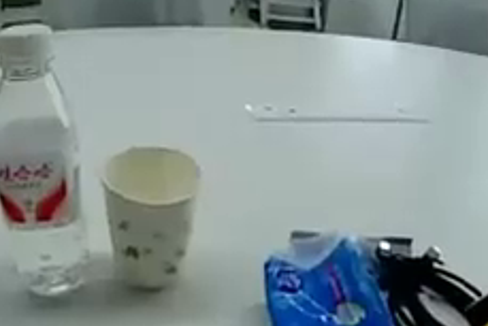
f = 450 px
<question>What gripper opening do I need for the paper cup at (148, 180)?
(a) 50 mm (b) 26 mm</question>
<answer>(a)</answer>
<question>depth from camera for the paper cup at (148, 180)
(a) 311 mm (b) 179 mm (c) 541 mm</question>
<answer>(a)</answer>
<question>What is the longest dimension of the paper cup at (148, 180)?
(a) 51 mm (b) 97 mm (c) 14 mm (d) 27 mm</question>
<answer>(b)</answer>
